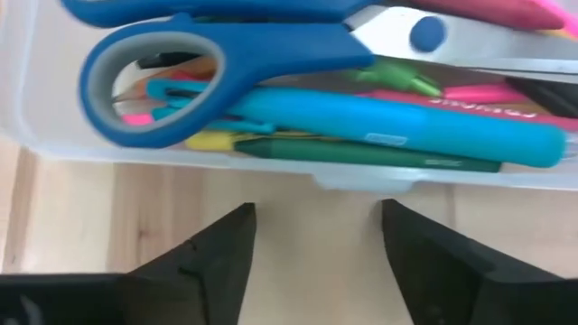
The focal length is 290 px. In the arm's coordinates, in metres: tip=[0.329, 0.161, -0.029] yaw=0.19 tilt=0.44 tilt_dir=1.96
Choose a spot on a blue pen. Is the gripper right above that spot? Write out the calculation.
Blue pen: pixel (396, 122)
Spot straight below the gripper: (318, 215)
Error right in the picture ≈ 0.018 m
Error up in the picture ≈ 0.025 m
Picture right, in the arm's axes = (cos(yaw), sin(yaw)) = (cos(0.19), sin(0.19)) = (0.982, 0.189)
Picture up, in the arm's axes = (-sin(yaw), cos(yaw)) = (-0.189, 0.982)
Move = error right * picture right + error up * picture up = 0.018 * (0.982, 0.189) + 0.025 * (-0.189, 0.982) = (0.013, 0.028) m
Target = tip + move = (0.329, 0.161) + (0.013, 0.028) = (0.342, 0.189) m
Length of the move = sqrt(0.013^2 + 0.028^2) = 0.031 m
Lined up (within 0.02 m)? 0.031 >= 0.02, so no
